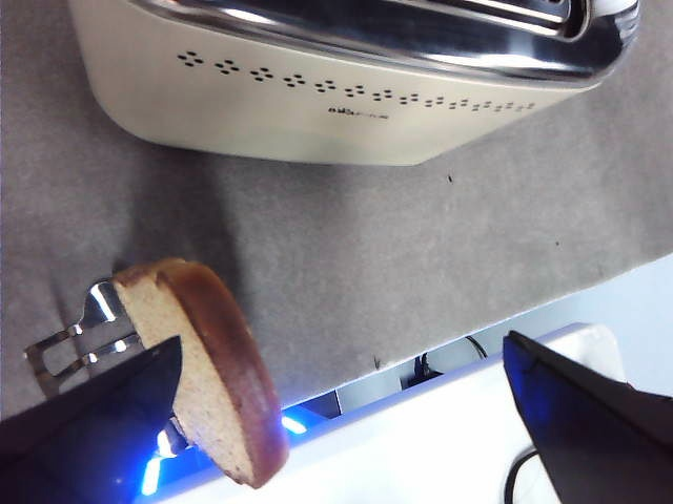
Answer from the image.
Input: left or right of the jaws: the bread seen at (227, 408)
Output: left
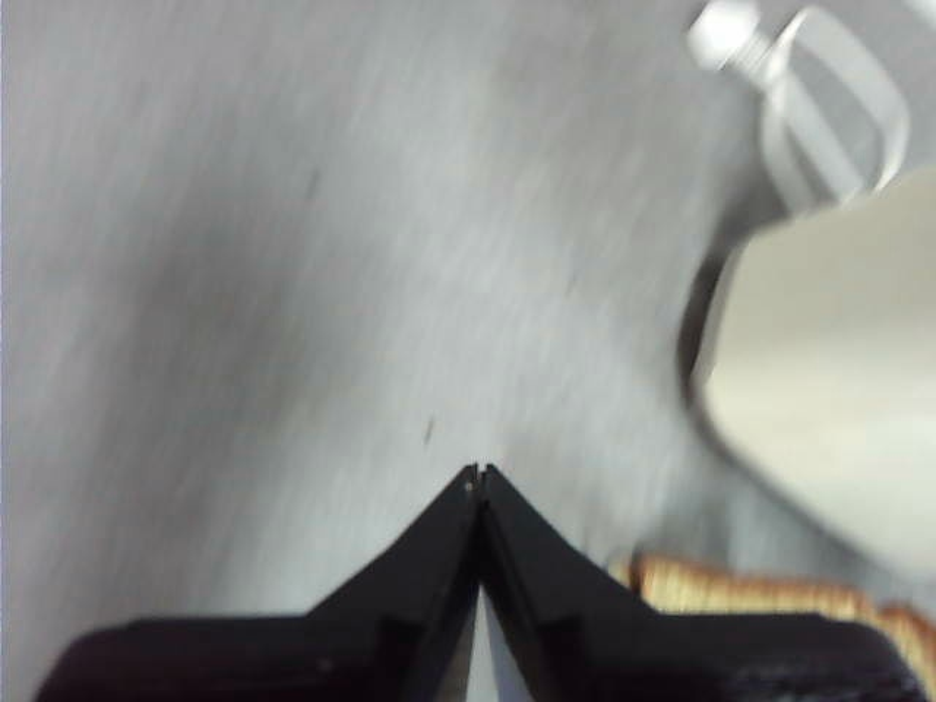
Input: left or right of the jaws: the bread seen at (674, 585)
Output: right
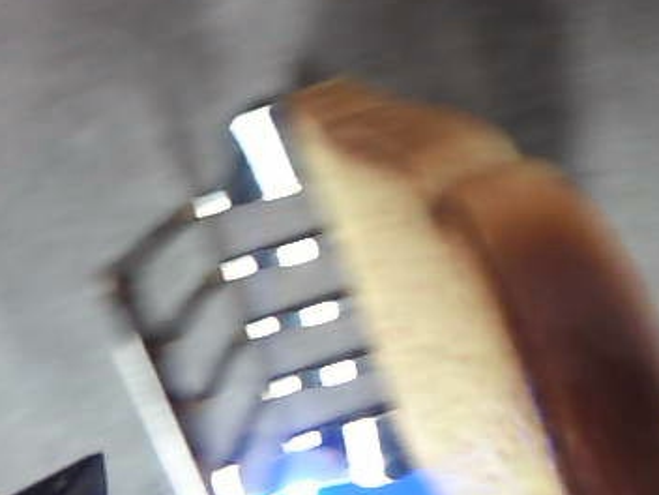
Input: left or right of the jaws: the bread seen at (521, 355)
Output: right
